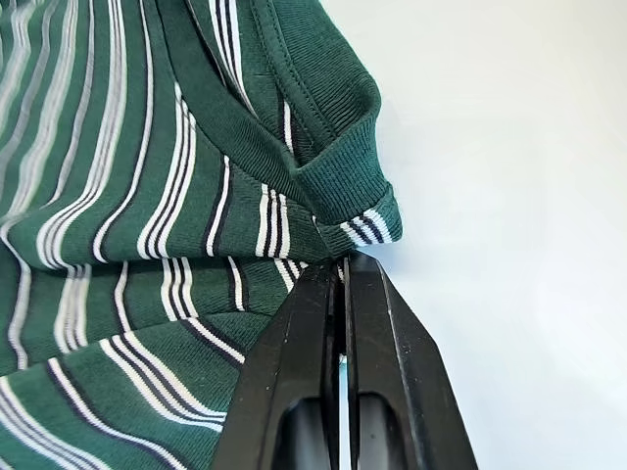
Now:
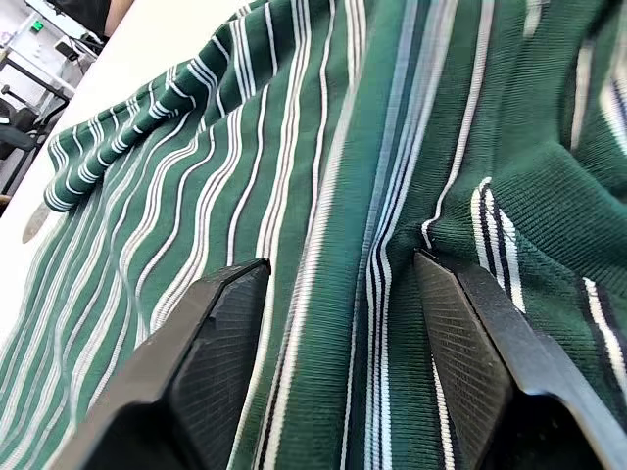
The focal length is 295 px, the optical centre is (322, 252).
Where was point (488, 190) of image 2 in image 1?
moved
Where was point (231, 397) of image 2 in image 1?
on the gripper
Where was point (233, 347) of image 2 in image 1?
on the gripper
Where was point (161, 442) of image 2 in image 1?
on the gripper
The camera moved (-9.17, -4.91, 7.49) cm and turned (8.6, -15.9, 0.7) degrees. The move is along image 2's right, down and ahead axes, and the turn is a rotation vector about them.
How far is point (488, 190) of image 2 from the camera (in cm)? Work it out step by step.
Match in image 1: it moved, so can't triangulate
Depth by eye ≈ 9.0 cm
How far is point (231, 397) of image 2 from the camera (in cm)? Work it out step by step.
Match in image 1: it moves with the camera, so can't triangulate
Depth by eye ≈ 7.0 cm
